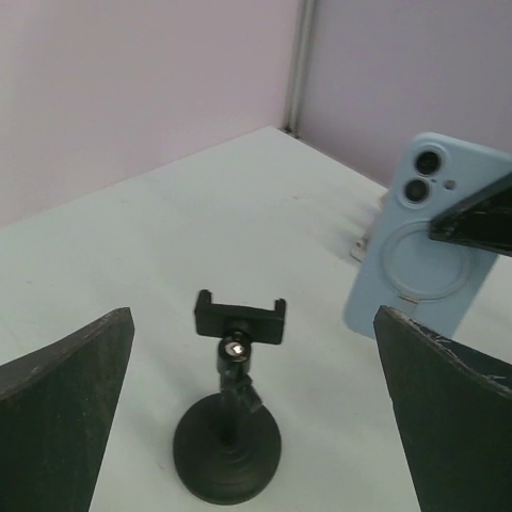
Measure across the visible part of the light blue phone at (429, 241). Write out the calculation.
Actual size: about 7.2 cm
Endpoints: (377, 222), (492, 264)
Apparent size = sqrt((492 - 377)^2 + (264 - 222)^2) = 122 px
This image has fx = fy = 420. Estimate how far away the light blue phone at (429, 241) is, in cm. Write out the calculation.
Depth = focal length * actual size / apparent size = 420 * 7.2 / 122 = 24.8 cm
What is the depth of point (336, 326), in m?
0.562
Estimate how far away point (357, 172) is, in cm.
93.0
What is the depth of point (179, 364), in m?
0.502
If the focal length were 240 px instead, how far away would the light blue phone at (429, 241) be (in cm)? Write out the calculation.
Depth = focal length * actual size / apparent size = 240 * 7.2 / 122 = 14.2 cm
